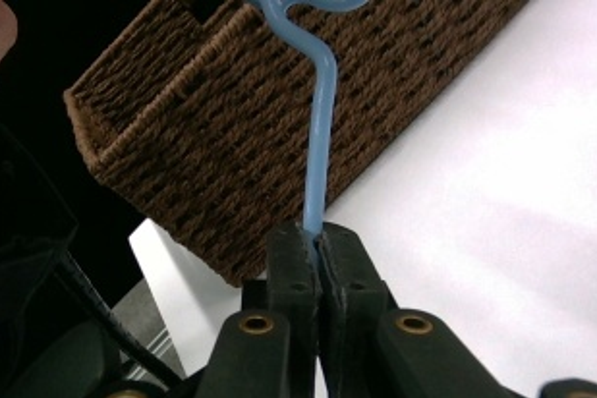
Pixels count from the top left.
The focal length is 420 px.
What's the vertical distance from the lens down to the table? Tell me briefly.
The lens's height over the table is 7.0 in.

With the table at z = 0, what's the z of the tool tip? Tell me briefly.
To bring its tips level with the table, the hand must descend 3.9 in.

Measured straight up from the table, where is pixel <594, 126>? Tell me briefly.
Measured up from the table, pixel <594, 126> is at 0.0 in.

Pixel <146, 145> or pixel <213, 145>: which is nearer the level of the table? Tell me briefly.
Of pixel <146, 145> and pixel <213, 145>, pixel <213, 145> is lower.

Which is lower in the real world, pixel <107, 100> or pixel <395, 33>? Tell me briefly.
The one that's lower is pixel <395, 33>.

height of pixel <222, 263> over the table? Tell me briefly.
Pixel <222, 263> is 1.2 in above the table.

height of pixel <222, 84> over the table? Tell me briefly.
Measured up from the table, pixel <222, 84> is at 4.1 in.

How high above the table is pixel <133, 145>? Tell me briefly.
Measured up from the table, pixel <133, 145> is at 4.5 in.

